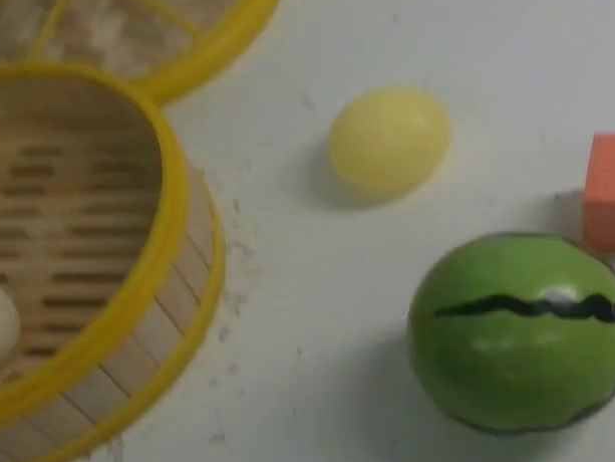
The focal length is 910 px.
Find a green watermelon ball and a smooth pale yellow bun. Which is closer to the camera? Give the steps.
Green watermelon ball: at (523, 332), depth ≈ 28.6 cm
Smooth pale yellow bun: at (389, 135), depth ≈ 39.8 cm
Depths: 28.6 < 39.8
Closer to the camera: green watermelon ball
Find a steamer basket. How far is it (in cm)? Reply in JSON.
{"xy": [68, 212], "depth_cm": 43.9}
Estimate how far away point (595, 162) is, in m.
0.356
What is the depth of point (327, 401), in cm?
37.4
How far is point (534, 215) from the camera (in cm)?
38.9
